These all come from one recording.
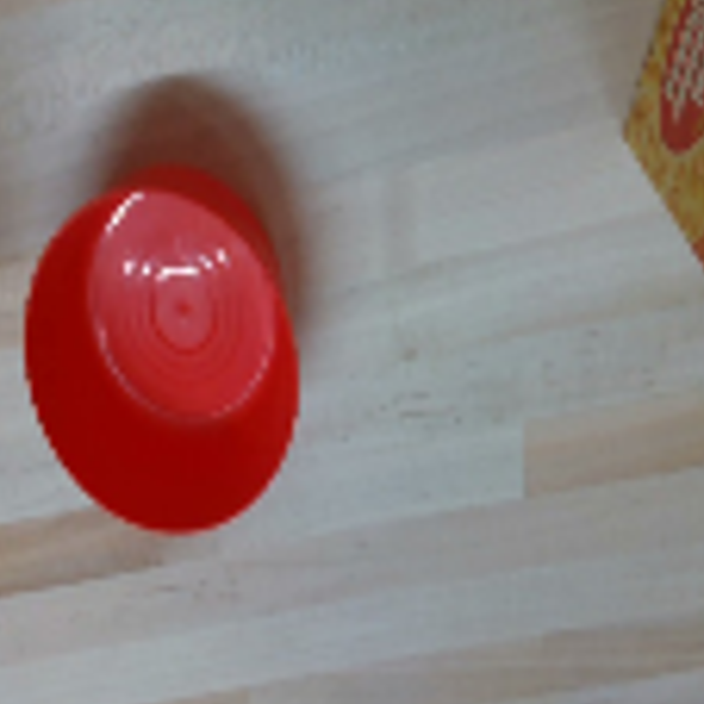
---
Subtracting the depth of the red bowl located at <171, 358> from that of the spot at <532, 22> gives -48 mm.
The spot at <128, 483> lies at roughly 343 mm from the camera.
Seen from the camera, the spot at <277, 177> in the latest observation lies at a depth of 322 mm.
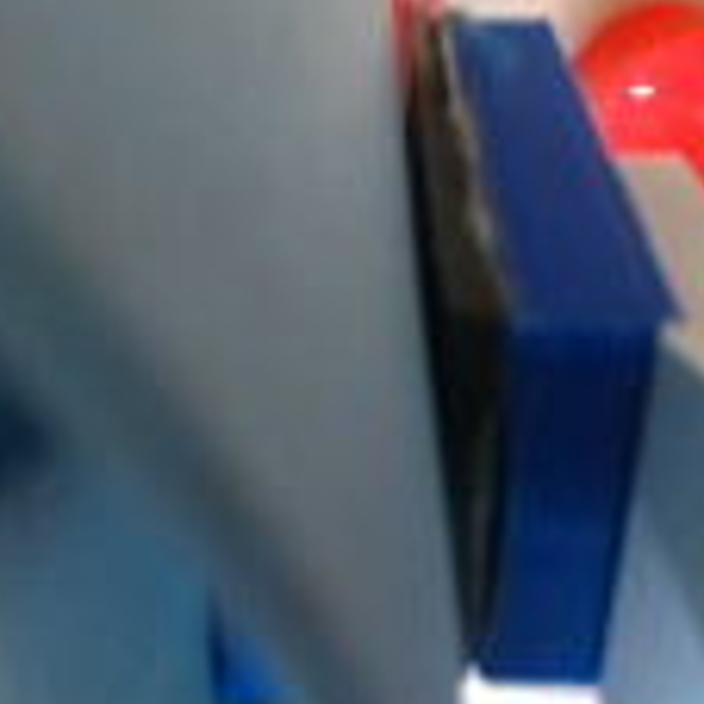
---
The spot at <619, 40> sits 333 mm from the camera.
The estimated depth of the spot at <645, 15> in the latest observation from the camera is 334 mm.
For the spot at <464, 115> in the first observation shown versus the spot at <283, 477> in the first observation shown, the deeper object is the spot at <283, 477> in the first observation shown.
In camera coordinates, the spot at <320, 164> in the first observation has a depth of 320 mm.
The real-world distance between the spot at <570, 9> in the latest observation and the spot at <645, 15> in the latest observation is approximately 32 mm.
